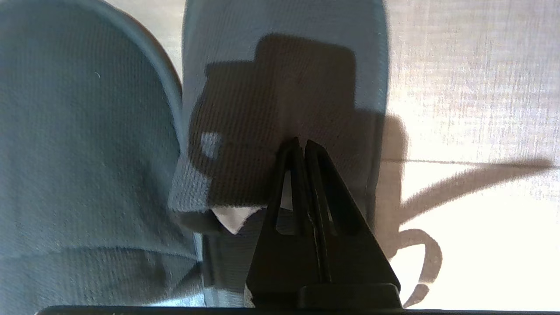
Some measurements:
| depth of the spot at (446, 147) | 157 millimetres |
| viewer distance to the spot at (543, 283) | 161 millimetres |
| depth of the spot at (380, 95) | 149 millimetres |
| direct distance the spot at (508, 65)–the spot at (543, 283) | 126 millimetres |
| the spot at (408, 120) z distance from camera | 157 millimetres |
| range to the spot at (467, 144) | 157 millimetres |
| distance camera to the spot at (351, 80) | 144 millimetres |
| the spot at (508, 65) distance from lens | 153 millimetres |
